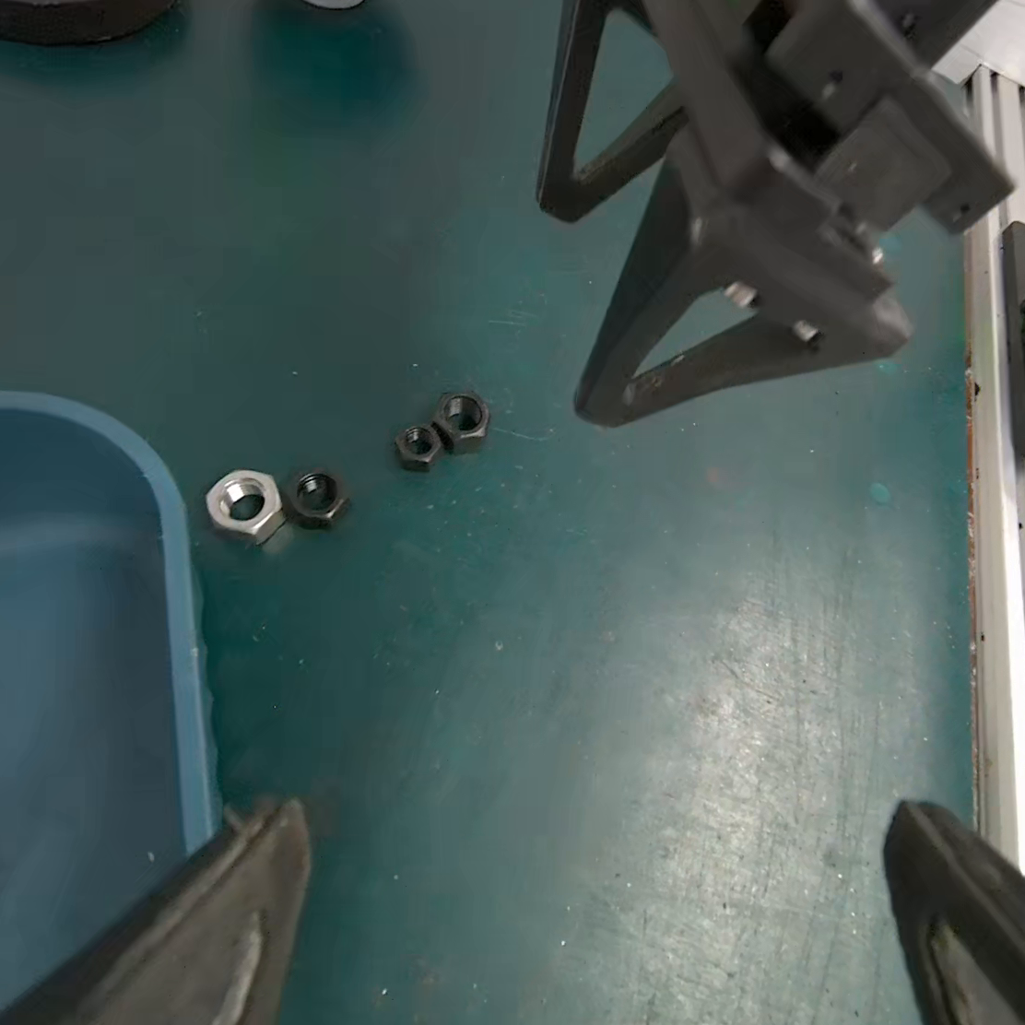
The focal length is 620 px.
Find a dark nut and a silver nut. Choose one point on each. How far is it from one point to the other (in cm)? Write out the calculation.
Dark nut: at (462, 414), depth: about 27.4 cm
Silver nut: at (247, 513), depth: about 23.4 cm
Offset across the image: about 8.3 cm
Depth offset = 27.4 - 23.4 = 4.0 cm
Distance = sqrt(offset across the image^2 + depth offset^2) = sqrt(8.3^2 + 4.0^2) = 9.2 cm
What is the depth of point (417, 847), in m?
0.21
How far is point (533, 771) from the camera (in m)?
0.23
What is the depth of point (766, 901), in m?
0.23
